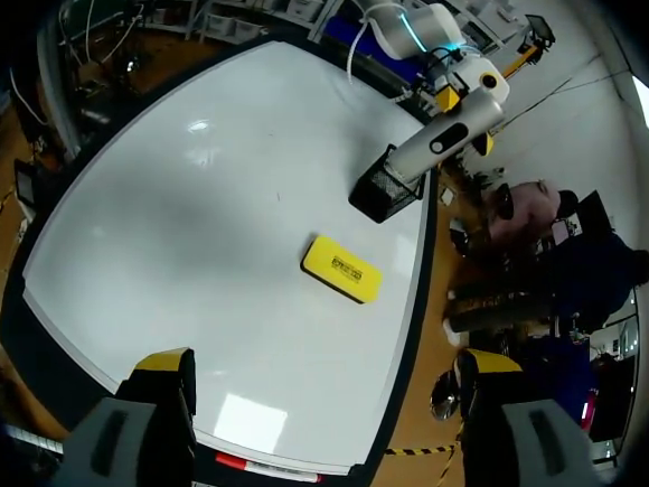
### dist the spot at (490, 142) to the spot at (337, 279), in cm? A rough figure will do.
I get 27 cm.

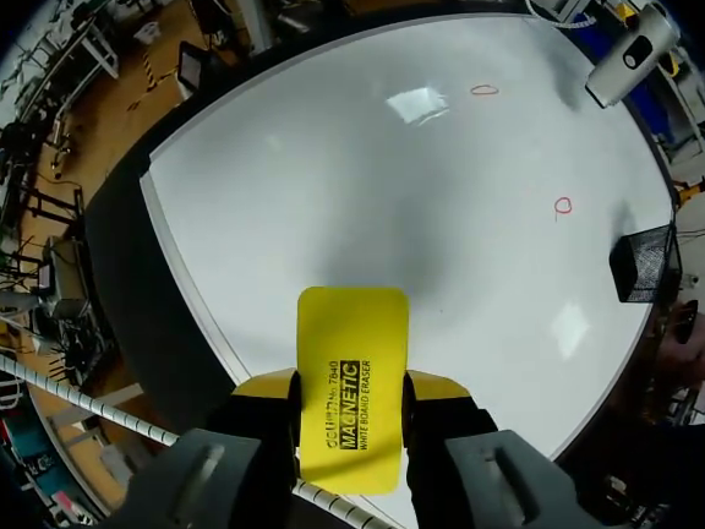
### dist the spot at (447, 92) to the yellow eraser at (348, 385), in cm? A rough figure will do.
I get 28 cm.

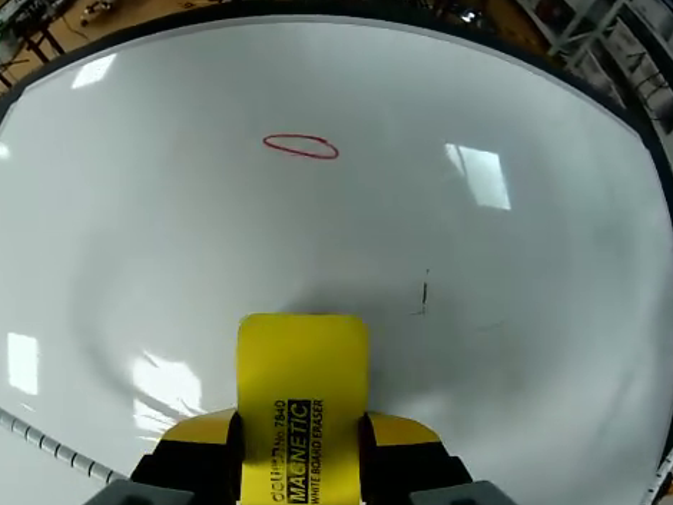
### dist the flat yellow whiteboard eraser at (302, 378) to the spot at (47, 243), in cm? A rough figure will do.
I get 21 cm.

